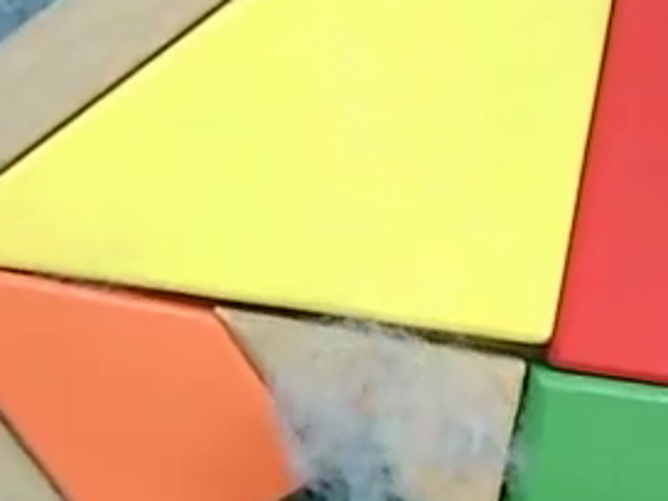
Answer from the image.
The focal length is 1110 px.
Has the pale tuft at (354,423) got more than 8 cm of space between it and the camera? Answer yes or no.
yes
6 cm — is the point at (313,133) closer than that to the camera? Answer yes or no.
no
Where along the depth axis is the point at (79,283), counting from the camera in centimeters? Digits only.
11.7
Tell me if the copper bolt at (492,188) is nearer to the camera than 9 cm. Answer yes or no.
not found
